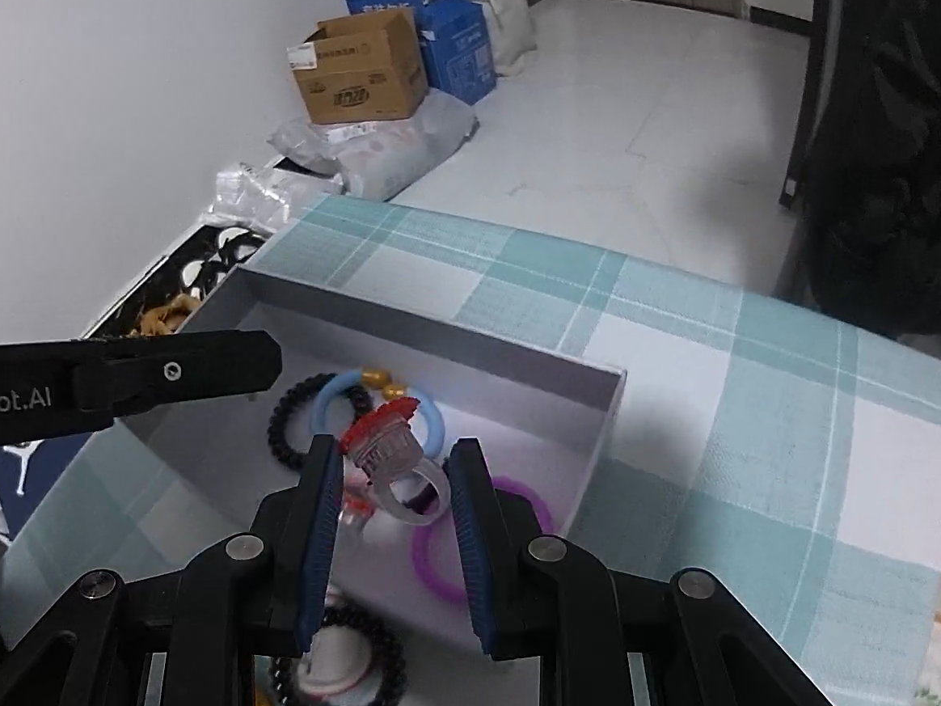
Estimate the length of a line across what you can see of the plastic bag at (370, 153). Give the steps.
Physical span ≈ 41.1 cm
Opposite edges: (306, 167), (474, 131)
Span in the image = sqrt((474 - 306)^2 + (167 - 131)^2) = 172 px
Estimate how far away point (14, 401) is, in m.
0.065
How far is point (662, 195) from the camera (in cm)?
89.1
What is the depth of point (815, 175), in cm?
34.2
